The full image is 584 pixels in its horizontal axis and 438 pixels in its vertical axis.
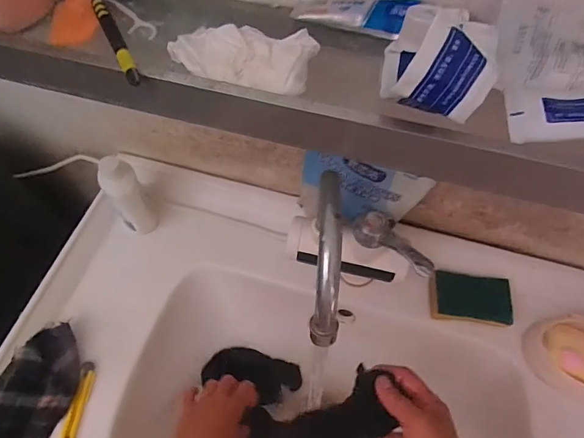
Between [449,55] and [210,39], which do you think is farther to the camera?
[210,39]

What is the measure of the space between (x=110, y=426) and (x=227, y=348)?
0.187m

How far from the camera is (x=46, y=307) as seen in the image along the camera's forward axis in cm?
53.6

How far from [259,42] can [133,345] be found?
1.374 feet

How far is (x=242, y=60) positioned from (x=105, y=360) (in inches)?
16.73

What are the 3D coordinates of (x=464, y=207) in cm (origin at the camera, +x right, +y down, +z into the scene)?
(21.5, -1.5, 51.8)

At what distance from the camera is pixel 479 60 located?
9.08 inches

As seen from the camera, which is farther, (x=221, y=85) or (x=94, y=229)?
(x=94, y=229)

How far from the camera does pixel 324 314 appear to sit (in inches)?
12.51

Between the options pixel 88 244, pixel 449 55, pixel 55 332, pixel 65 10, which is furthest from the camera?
pixel 88 244

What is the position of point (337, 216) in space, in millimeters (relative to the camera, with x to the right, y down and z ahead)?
(35, -2, 313)

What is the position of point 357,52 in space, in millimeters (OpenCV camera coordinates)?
(53, -135, 332)

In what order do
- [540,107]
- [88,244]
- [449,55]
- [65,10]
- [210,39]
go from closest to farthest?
[449,55] → [540,107] → [210,39] → [65,10] → [88,244]

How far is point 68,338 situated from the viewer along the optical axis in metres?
0.519

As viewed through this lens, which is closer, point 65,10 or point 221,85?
point 221,85

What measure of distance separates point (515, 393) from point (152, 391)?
46.0 cm

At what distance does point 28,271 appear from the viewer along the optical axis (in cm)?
70.2

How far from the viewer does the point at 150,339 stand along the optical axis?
1.781 ft

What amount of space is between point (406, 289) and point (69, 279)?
0.469 m

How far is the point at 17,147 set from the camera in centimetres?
66.7

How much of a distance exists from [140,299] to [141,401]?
0.135 metres

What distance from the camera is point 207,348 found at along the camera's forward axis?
1.970ft

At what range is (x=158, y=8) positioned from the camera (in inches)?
13.95
